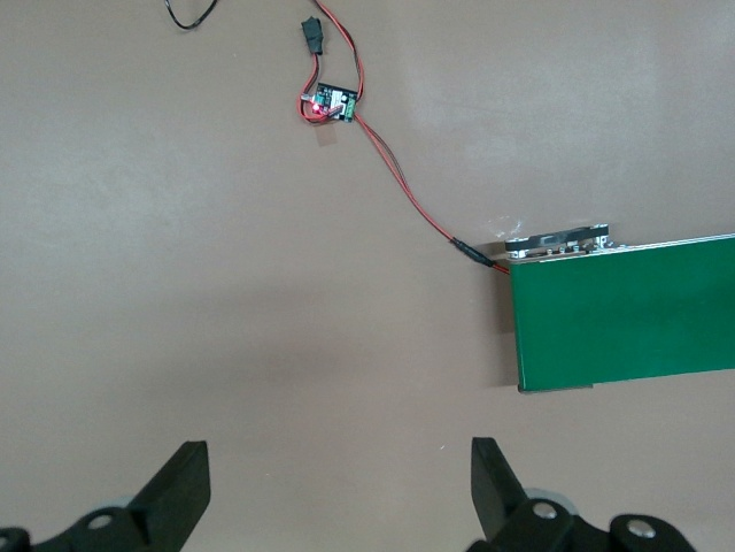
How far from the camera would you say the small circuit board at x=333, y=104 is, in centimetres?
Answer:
52.2
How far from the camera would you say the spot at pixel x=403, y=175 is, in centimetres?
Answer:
54.3
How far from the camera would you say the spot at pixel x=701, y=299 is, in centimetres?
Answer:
47.7
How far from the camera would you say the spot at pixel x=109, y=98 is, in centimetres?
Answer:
54.8
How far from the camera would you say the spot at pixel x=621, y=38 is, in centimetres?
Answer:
50.1
